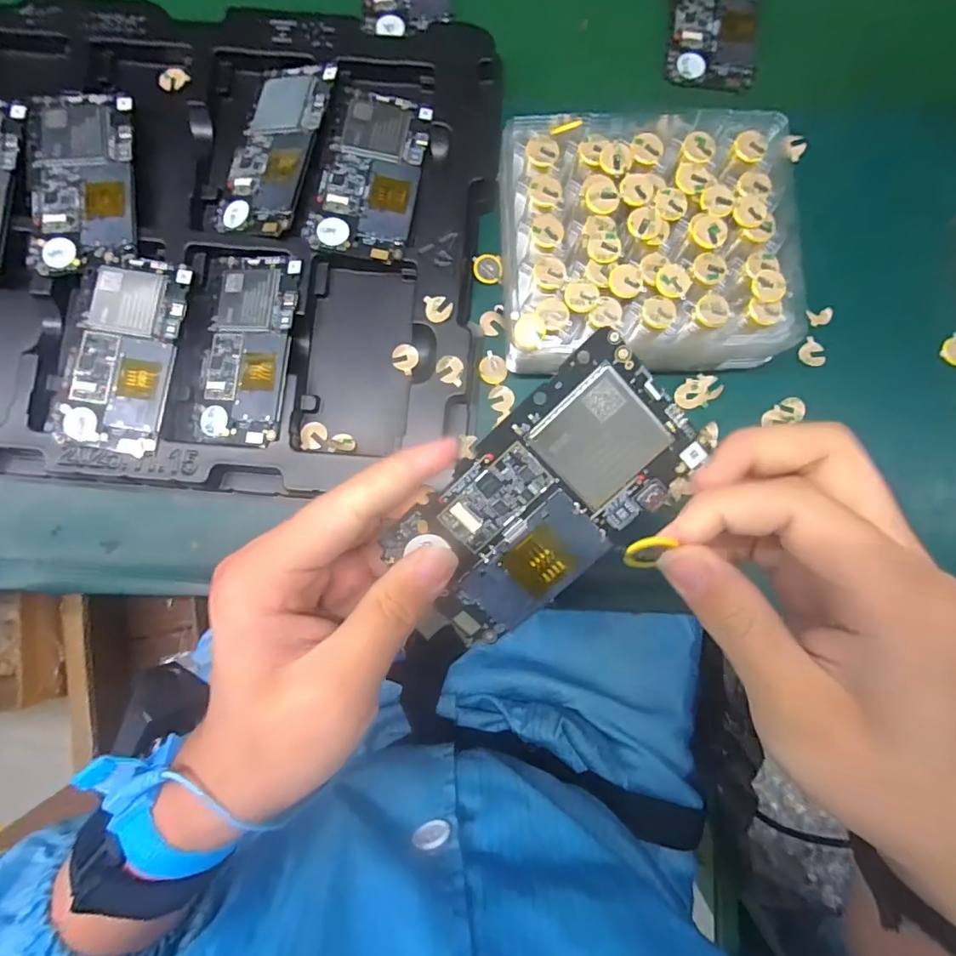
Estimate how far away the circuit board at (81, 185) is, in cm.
34.1
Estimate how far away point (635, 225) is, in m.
0.30
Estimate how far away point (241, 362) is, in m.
0.33
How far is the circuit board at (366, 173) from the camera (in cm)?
34.6
